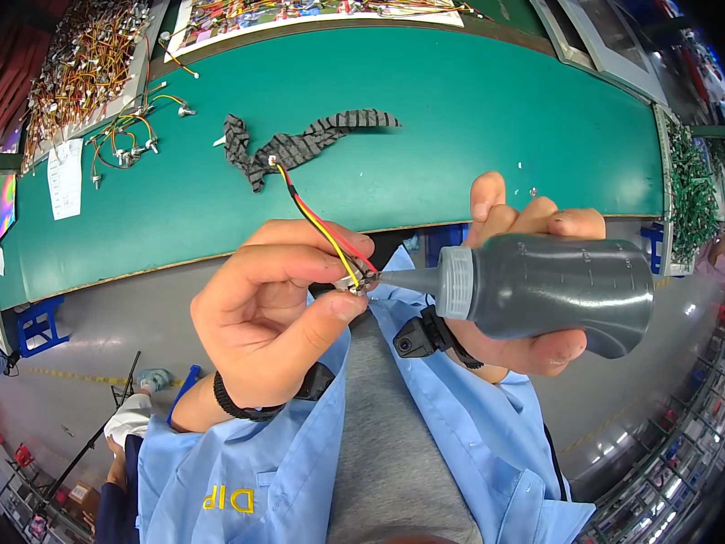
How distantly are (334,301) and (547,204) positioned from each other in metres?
0.113

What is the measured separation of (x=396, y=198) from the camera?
0.340 m

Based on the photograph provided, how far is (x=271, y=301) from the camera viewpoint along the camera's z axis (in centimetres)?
15.5

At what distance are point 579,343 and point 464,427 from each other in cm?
17.4

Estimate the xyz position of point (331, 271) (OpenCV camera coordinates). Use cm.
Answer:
(-1.2, 0.0, 11.3)

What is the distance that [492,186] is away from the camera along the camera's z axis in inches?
5.34

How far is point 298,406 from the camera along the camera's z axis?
0.755 ft

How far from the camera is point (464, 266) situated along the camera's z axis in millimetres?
99

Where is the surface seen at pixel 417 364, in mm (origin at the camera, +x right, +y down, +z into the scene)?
(55, 92, 264)

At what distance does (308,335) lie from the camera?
121 millimetres

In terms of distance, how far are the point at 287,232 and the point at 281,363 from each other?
0.204 ft

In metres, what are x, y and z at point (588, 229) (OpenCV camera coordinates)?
(0.104, -0.020, 0.095)

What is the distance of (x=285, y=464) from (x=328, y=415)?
0.177ft

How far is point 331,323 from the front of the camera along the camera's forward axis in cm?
12.3

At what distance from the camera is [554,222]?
0.318 feet

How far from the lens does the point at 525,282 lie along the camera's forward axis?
8.5cm
